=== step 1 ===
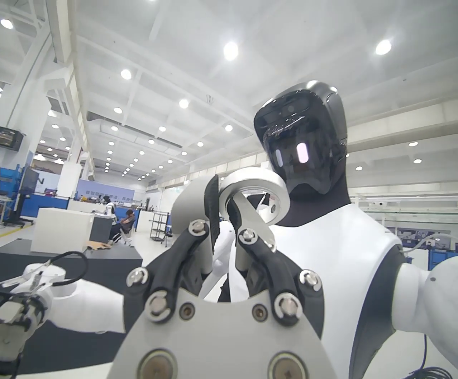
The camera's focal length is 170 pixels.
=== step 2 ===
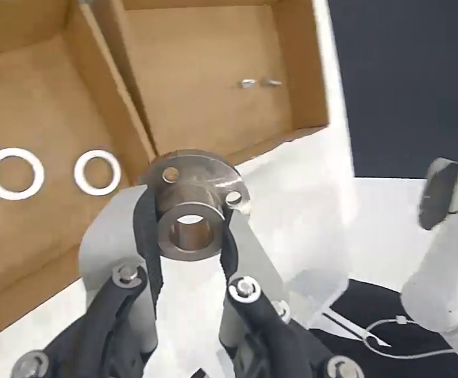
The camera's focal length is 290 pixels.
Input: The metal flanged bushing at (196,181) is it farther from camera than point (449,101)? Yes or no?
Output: no
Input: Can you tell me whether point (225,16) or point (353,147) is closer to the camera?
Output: point (225,16)
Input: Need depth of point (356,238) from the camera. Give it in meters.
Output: around 2.29 meters
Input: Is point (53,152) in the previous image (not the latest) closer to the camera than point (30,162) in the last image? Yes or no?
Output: no
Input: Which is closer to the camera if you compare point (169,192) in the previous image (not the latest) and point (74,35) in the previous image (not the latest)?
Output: point (74,35) in the previous image (not the latest)
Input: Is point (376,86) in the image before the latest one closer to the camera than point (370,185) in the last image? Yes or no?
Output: no
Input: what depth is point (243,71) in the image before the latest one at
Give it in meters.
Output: around 3.83 meters
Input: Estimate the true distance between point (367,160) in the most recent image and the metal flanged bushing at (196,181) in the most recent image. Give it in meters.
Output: around 1.29 meters
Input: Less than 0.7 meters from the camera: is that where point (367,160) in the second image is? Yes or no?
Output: no
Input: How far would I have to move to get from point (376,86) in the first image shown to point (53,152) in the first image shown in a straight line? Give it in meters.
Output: around 10.32 meters
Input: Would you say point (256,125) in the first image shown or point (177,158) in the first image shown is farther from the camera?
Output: point (177,158) in the first image shown
